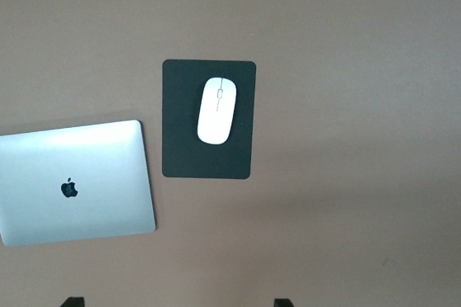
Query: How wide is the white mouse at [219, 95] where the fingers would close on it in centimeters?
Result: approximately 5.9 cm
